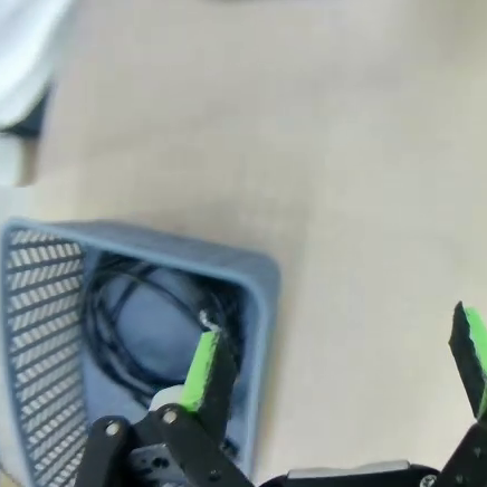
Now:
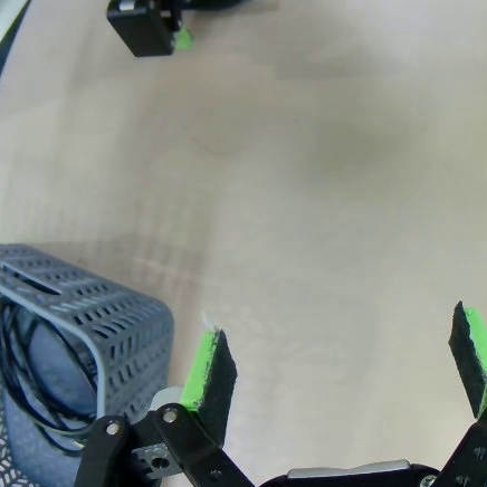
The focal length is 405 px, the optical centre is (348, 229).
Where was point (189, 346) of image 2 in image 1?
[296, 293]
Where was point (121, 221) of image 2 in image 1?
[220, 184]
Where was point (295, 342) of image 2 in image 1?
[394, 277]
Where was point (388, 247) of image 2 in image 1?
[467, 189]
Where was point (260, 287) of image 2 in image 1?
[361, 231]
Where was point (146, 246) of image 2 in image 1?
[249, 204]
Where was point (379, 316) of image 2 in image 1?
[463, 248]
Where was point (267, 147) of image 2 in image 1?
[359, 109]
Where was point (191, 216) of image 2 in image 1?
[293, 173]
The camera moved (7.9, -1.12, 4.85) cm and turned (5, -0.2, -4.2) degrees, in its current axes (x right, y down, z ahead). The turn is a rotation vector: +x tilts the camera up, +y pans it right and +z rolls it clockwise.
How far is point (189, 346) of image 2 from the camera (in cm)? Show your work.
Same point in image 1: (296, 293)
Lens distortion: too large to triangulate
Estimated depth ~ 30.5 cm
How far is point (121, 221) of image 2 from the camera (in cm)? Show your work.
Same point in image 1: (220, 184)
Lens distortion: too large to triangulate
Estimated depth ~ 30.3 cm
